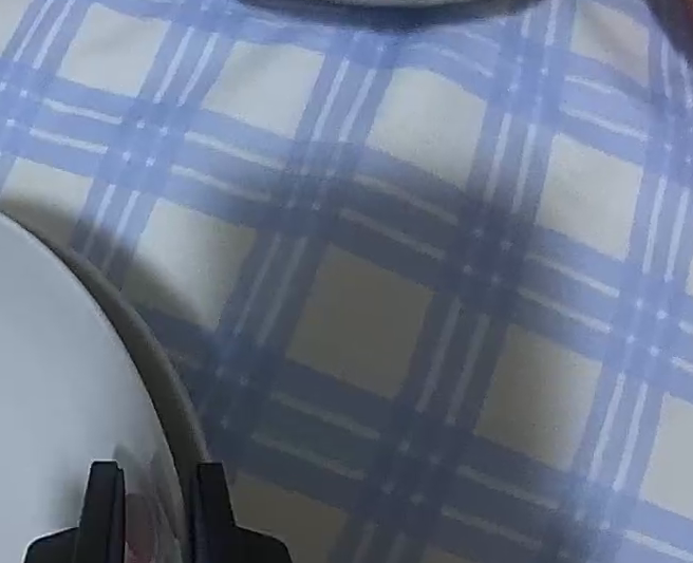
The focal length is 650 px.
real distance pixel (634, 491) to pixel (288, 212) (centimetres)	11.7
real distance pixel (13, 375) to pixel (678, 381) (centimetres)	17.3
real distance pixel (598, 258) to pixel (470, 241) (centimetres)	3.7
